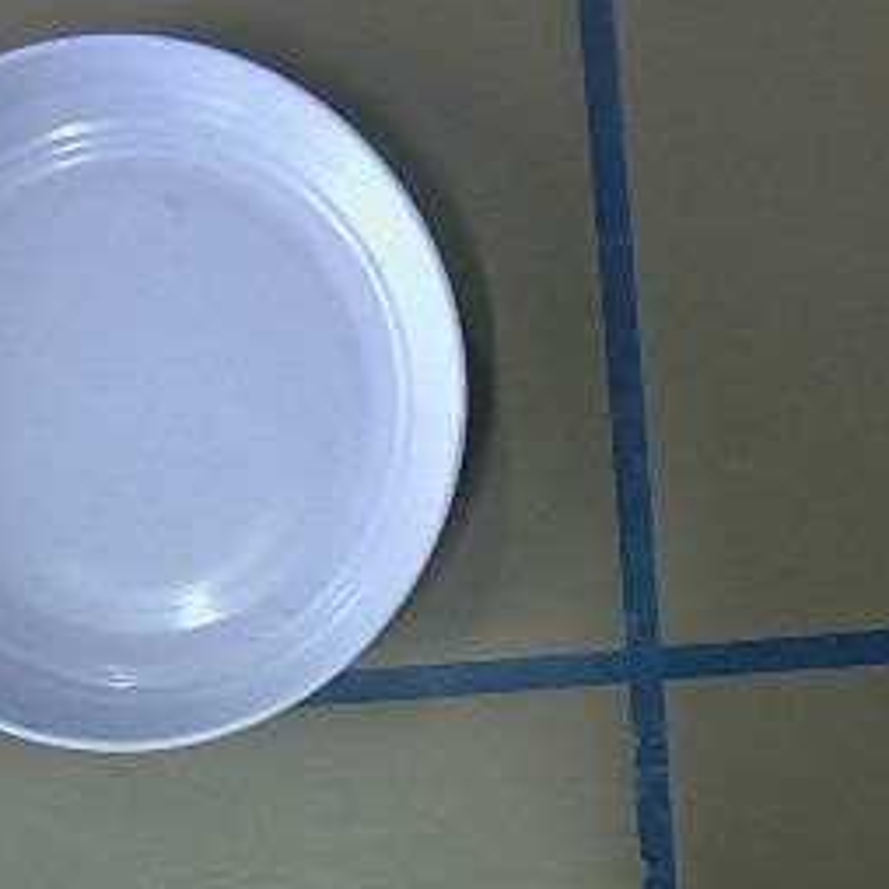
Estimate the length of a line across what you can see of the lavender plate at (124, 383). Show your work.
Real size ≈ 19.9 cm
Opposite edges: (119, 36), (119, 750)
Size in pixels = 750 - 36 = 714 px
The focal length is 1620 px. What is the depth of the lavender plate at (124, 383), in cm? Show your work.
Depth = focal length × real size / size in pixels = 1620 × 19.9 / 714 = 45.2 cm
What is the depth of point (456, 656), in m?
0.47
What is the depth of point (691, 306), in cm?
46.2
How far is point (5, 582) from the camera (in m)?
0.48
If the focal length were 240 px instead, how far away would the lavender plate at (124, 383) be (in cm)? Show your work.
Depth = focal length × real size / size in pixels = 240 × 19.9 / 714 = 6.7 cm
